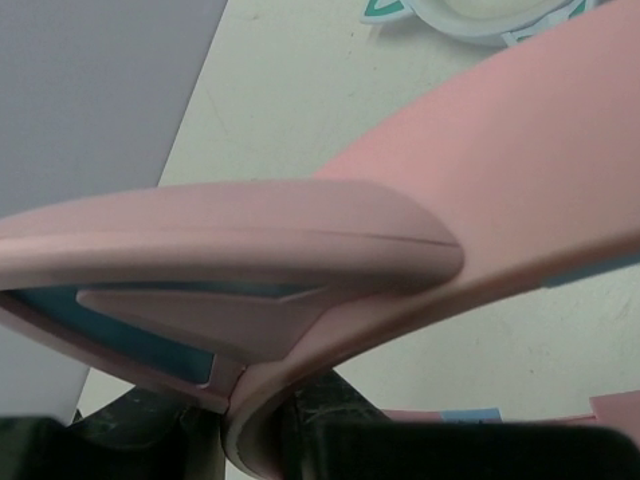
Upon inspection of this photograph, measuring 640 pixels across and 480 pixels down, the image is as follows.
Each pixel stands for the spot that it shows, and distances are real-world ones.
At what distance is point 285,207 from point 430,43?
354mm

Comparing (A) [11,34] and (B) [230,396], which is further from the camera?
(A) [11,34]

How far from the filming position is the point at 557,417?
0.280 metres

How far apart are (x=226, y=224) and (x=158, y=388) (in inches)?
1.45

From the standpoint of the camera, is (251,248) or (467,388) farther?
(467,388)

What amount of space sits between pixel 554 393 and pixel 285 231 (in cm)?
27.1

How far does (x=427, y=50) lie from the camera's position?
0.385 m

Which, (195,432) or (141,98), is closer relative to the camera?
(195,432)

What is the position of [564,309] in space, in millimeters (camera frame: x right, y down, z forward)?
(130, 37, 290)

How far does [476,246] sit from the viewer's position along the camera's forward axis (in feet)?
0.199

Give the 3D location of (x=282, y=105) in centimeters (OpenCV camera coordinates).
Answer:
(-3.5, -12.2, 48.6)

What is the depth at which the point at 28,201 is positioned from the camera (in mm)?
544

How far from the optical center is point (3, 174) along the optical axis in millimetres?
518

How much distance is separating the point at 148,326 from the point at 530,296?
27.2 centimetres

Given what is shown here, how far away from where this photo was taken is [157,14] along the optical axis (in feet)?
1.806

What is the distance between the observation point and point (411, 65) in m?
0.393

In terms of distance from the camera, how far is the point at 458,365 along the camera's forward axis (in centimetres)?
32.4
